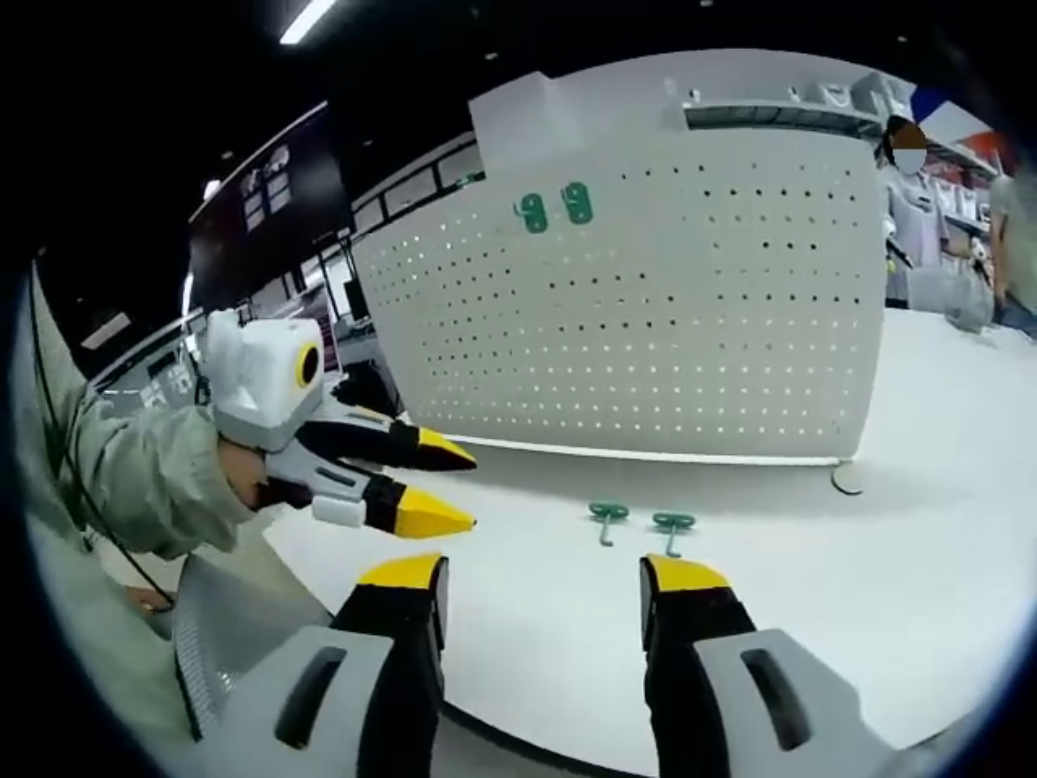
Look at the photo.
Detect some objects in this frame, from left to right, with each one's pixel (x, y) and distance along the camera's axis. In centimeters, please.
green hook: [530, 208]; 32.7 cm
green hook: [576, 196]; 30.1 cm
green hook: [605, 512]; 34.8 cm
green hook: [674, 522]; 30.7 cm
white pegboard: [699, 292]; 29.9 cm

